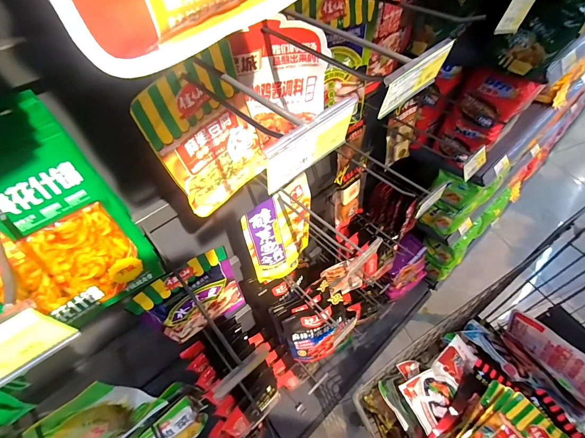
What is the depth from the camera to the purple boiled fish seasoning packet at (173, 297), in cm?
60.2
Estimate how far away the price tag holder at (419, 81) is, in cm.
26.9
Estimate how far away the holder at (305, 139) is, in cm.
21.5
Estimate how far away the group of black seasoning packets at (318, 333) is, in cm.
85.4
